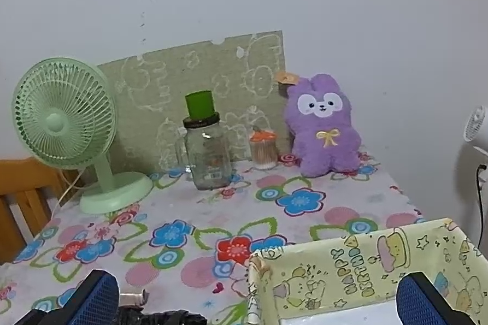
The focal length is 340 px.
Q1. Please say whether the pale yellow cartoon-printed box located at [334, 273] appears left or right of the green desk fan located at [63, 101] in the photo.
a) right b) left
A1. a

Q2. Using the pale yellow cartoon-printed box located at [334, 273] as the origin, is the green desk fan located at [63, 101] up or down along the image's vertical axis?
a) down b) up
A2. b

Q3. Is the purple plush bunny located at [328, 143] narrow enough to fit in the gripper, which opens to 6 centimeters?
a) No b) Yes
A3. a

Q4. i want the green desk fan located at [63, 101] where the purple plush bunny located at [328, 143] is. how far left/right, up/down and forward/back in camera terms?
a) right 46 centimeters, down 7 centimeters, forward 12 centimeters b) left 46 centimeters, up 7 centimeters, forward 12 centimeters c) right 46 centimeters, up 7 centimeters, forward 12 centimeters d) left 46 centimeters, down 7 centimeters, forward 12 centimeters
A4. a

